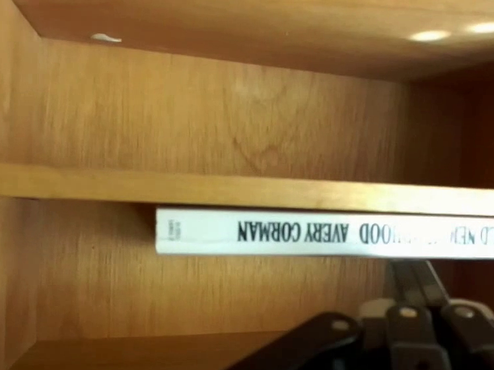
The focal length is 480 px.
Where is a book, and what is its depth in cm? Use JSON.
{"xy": [200, 231], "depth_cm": 15.8}
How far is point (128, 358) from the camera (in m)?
0.239
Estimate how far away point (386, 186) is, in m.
0.164
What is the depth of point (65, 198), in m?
0.134
